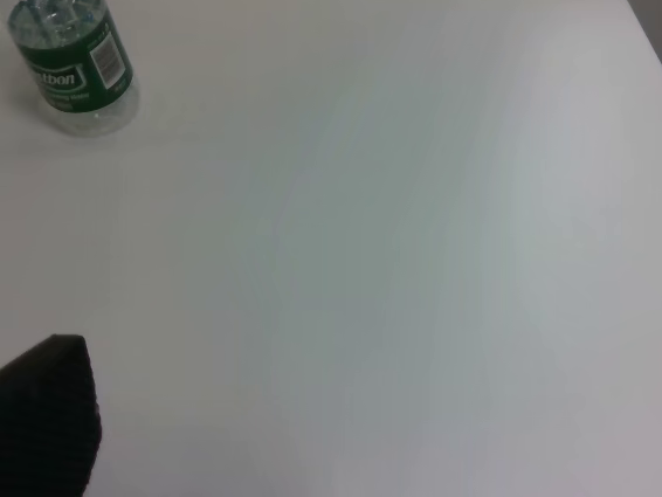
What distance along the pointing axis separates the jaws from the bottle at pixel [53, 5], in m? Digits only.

0.311

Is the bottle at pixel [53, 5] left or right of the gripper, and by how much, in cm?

17.9 left

